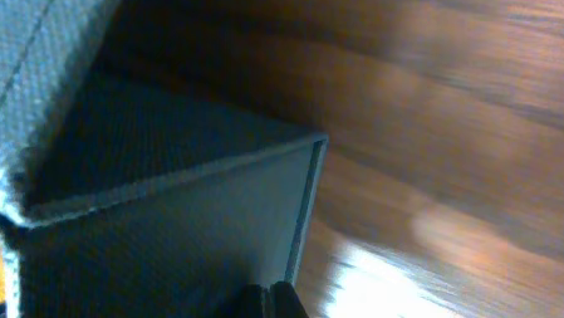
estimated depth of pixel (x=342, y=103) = 0.104 m
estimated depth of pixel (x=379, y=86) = 0.099 m
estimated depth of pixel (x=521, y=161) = 0.089 m
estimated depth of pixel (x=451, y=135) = 0.094 m
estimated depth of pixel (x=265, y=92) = 0.112 m
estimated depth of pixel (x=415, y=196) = 0.100 m
